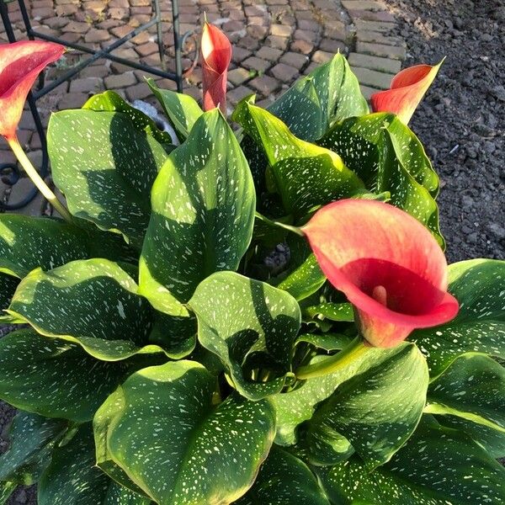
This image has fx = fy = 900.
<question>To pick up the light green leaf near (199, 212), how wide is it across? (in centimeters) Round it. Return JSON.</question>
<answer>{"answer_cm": 9}</answer>
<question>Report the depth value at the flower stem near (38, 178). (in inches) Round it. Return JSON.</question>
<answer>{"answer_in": 33}</answer>
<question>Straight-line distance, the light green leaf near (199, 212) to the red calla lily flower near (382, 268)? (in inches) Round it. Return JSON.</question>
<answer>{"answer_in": 9}</answer>
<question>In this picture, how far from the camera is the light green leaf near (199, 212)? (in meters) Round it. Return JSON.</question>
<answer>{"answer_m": 0.77}</answer>
